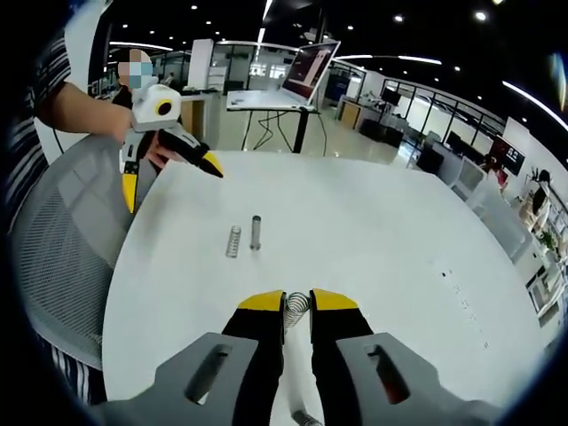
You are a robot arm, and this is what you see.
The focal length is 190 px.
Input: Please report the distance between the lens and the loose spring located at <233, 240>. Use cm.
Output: approx. 26.9 centimeters
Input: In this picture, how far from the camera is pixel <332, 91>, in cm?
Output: approx. 481.0 centimeters
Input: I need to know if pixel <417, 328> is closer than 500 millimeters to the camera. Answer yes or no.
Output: yes
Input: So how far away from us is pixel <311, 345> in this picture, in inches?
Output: approx. 6.8 inches
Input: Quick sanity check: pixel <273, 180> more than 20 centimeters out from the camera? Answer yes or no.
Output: yes
